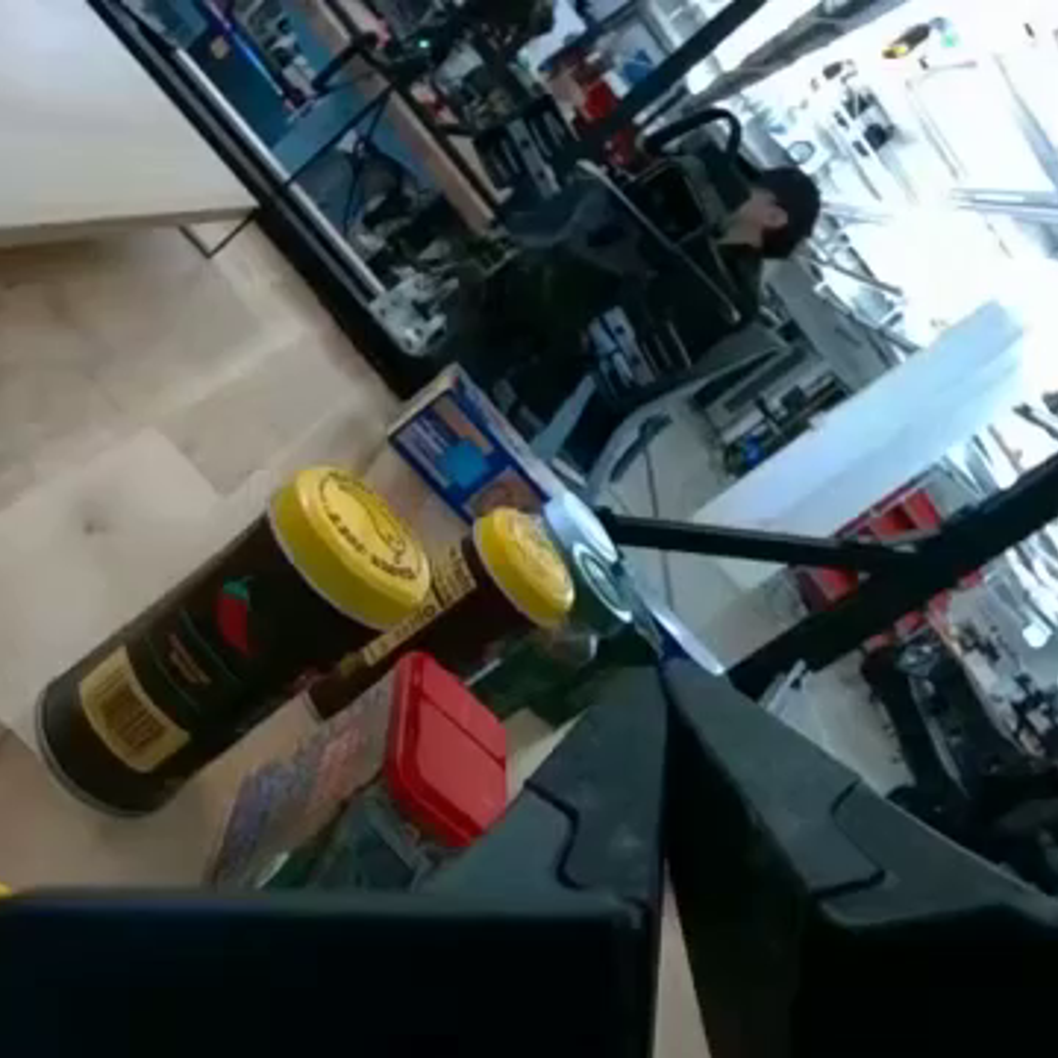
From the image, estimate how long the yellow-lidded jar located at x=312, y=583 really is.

4.7 in

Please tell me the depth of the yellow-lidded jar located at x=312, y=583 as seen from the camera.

9.5 in

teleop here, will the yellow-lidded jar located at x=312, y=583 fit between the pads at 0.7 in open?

no

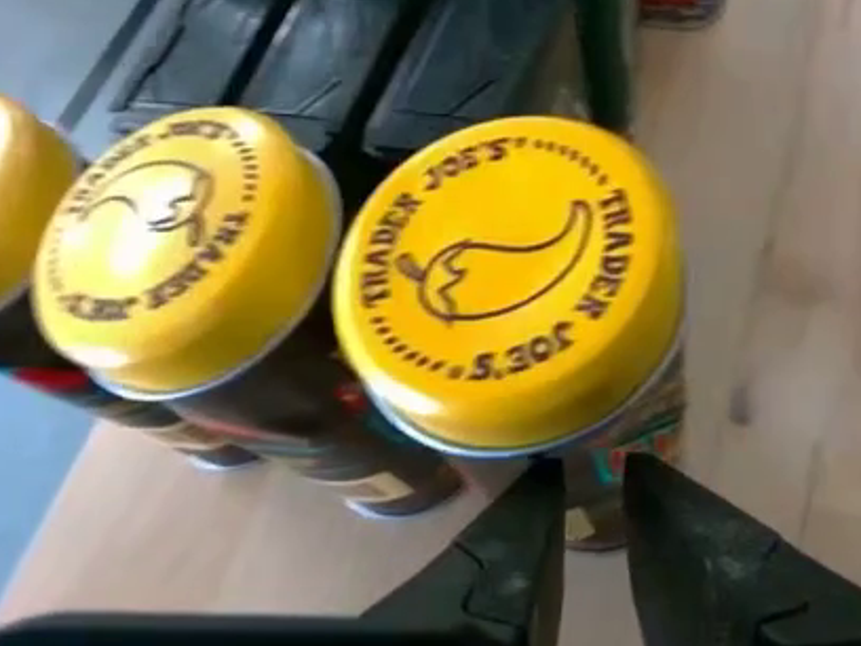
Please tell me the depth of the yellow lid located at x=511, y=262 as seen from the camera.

3.4 in

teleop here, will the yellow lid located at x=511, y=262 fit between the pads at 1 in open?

no

